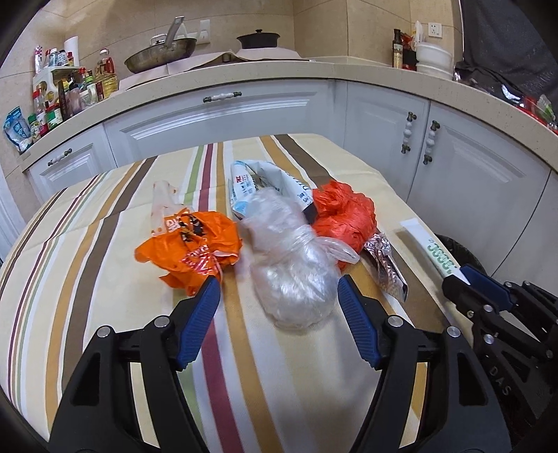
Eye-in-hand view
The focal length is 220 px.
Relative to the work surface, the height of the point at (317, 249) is 4.2 centimeters.
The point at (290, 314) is 2.0 centimeters above the work surface.
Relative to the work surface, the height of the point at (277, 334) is 0.0 centimeters.
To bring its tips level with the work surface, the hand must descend 1.9 centimeters.
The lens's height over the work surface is 13.0 centimeters.
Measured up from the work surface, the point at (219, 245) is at 3.1 centimeters.
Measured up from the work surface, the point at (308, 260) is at 3.9 centimeters.
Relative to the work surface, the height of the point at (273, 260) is 3.4 centimeters.
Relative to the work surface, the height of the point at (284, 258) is 3.7 centimeters.
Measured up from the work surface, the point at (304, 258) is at 4.0 centimeters.
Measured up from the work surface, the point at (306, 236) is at 4.4 centimeters.
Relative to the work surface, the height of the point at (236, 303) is 0.0 centimeters.
